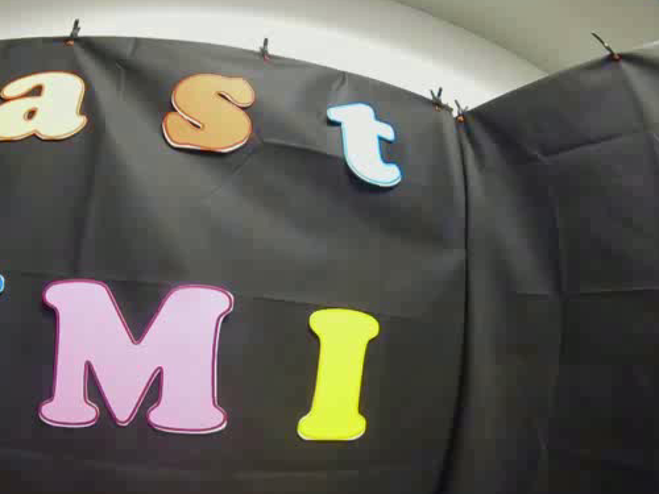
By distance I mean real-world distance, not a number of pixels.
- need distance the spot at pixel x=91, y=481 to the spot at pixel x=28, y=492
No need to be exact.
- 5 in
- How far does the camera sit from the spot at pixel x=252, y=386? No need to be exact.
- 30 in
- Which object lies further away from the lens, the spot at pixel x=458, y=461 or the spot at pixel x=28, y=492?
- the spot at pixel x=458, y=461
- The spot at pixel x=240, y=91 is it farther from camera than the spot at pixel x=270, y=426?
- yes
